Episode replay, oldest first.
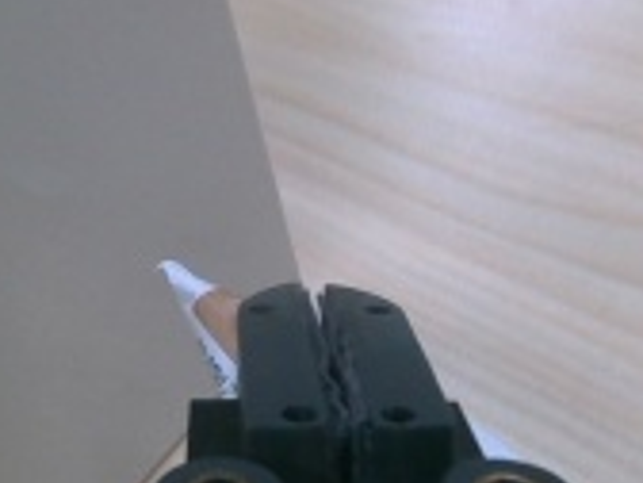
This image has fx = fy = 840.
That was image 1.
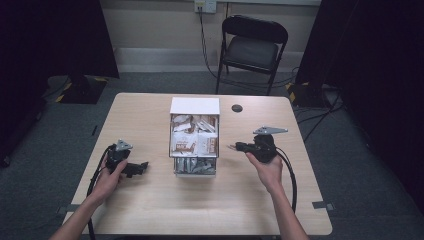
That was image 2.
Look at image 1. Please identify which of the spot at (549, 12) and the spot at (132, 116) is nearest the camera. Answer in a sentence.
The spot at (132, 116) sits closer.

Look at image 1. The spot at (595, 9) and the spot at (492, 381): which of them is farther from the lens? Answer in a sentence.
The spot at (595, 9) is the more distant one.

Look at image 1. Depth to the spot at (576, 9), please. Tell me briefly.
306mm.

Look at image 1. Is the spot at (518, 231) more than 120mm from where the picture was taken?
Yes.

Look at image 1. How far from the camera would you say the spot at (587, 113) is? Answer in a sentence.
The depth is 272mm.

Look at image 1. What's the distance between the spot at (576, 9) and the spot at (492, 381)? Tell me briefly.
Approximately 155mm.

